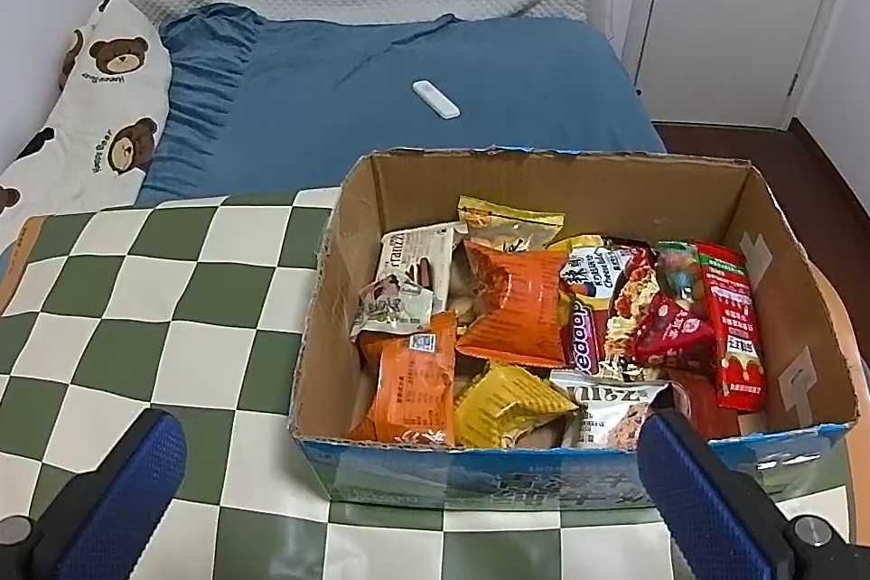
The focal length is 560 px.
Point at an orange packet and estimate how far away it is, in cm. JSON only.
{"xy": [514, 302], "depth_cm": 36.6}
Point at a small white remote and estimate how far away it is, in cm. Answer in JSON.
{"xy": [436, 99], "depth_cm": 126.6}
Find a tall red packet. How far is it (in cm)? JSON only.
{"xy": [734, 332], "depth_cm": 35.8}
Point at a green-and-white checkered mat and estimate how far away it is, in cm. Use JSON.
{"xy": [188, 287], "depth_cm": 46.1}
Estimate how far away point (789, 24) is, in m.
1.610
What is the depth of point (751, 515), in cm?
6.8
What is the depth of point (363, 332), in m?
0.388
